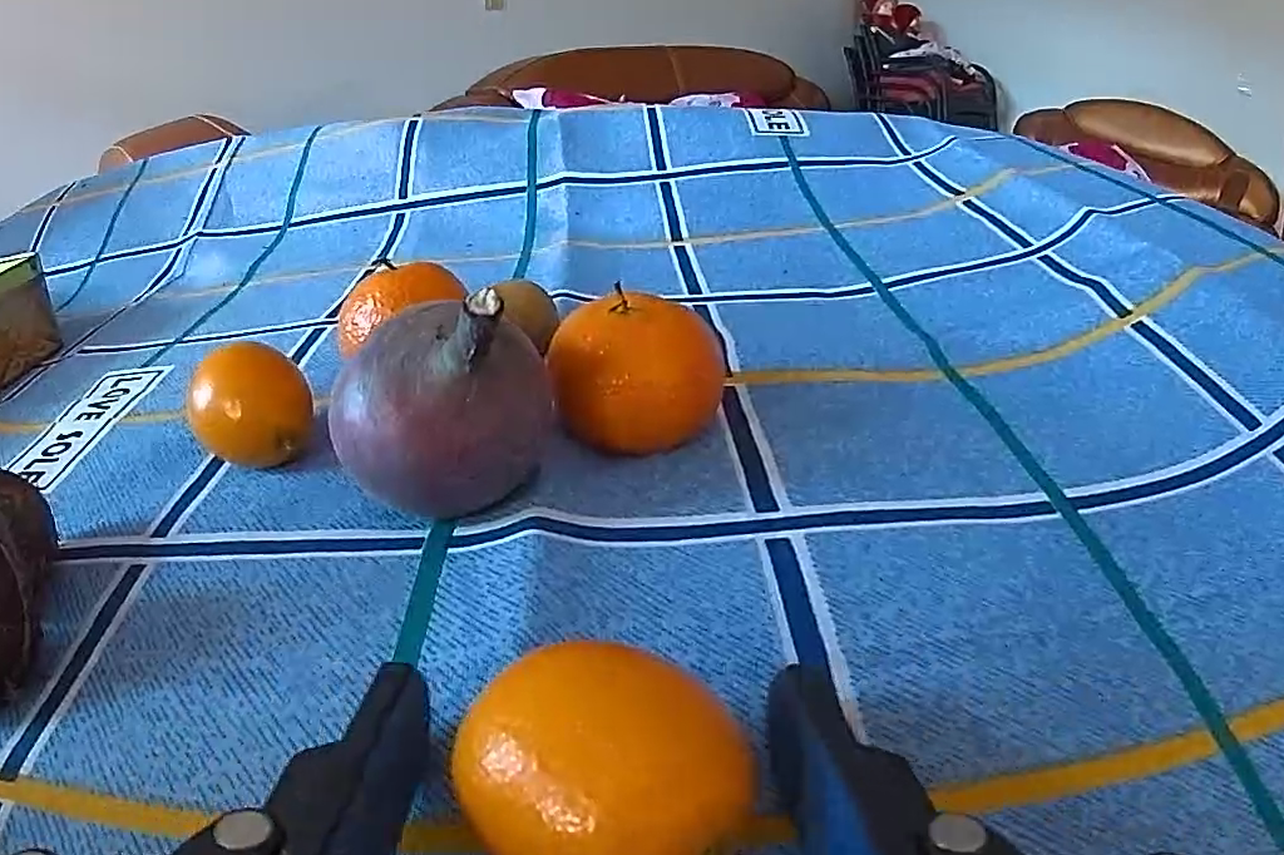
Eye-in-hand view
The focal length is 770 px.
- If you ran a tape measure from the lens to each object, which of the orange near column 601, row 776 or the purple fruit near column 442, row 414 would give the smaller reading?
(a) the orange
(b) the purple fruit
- a
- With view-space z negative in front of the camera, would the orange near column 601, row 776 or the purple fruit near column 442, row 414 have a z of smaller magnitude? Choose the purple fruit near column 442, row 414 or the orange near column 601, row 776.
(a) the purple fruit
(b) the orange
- b
